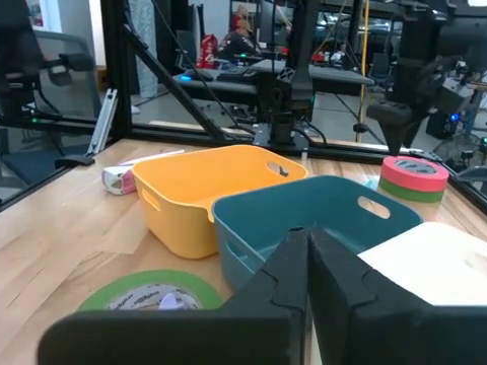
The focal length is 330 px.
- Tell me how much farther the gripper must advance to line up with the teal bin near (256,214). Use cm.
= 24.5
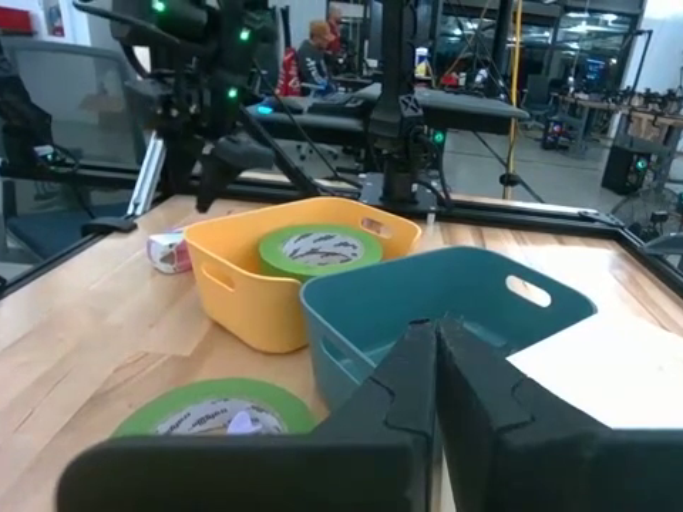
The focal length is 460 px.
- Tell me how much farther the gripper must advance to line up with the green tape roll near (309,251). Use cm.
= 31.3
